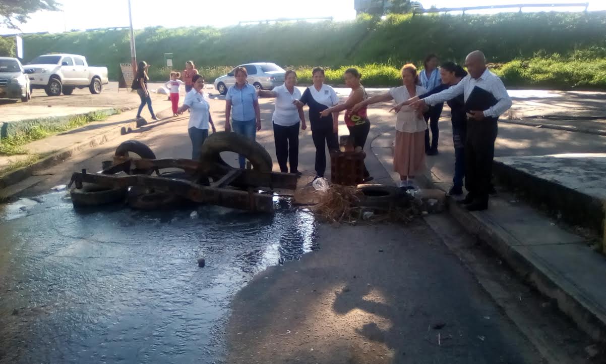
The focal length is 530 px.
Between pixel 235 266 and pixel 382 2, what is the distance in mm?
54171

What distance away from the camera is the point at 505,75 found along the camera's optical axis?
1188 inches

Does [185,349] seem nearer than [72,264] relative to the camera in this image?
Yes

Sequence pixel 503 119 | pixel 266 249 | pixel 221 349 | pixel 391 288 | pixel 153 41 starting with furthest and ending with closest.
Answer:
pixel 153 41 > pixel 503 119 > pixel 266 249 > pixel 391 288 > pixel 221 349

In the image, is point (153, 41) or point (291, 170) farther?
point (153, 41)

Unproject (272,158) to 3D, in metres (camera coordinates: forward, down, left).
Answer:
(10.57, -0.46, 0.61)

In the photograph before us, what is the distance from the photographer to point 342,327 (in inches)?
156

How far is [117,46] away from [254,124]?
58.6 m

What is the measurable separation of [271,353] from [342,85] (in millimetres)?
29026

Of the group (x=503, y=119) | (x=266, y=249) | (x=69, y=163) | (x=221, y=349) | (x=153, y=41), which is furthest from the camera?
(x=153, y=41)

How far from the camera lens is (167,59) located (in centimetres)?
4612

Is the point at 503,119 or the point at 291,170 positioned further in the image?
the point at 503,119

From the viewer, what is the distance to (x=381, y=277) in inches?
193

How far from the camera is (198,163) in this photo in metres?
7.35

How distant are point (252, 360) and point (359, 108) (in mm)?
4442

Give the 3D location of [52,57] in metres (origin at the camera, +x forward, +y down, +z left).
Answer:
(26.39, -6.17, 12.44)

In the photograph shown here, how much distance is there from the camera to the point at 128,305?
4.39 metres

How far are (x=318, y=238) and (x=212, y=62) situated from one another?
164 feet

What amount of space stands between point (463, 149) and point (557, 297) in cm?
309

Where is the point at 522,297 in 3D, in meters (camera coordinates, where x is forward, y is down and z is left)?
(4.43, 0.96, -1.83)

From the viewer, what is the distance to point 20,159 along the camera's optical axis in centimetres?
1009

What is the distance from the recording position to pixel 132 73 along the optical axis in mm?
29484

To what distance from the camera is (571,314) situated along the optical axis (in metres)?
3.99
